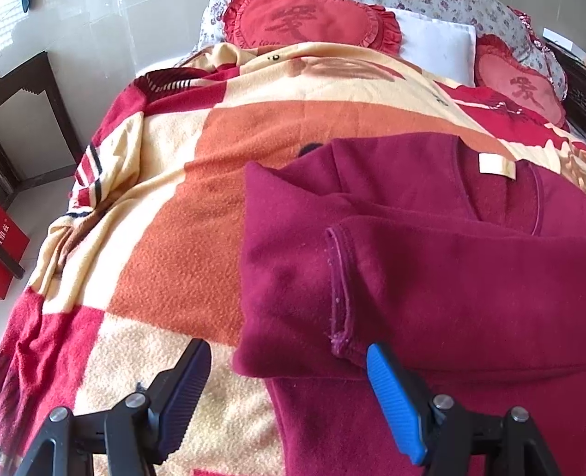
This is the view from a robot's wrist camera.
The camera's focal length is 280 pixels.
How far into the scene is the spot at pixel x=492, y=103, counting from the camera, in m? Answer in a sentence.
The camera is separated from the spot at pixel x=492, y=103 by 0.354 metres.
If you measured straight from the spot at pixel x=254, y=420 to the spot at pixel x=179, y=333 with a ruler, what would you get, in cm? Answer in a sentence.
The vector from the spot at pixel x=254, y=420 to the spot at pixel x=179, y=333 has a length of 6.8 centimetres.
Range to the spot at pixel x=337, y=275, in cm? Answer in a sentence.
The spot at pixel x=337, y=275 appears at a camera distance of 14.2 centimetres.
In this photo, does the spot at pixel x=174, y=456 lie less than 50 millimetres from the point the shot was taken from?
No
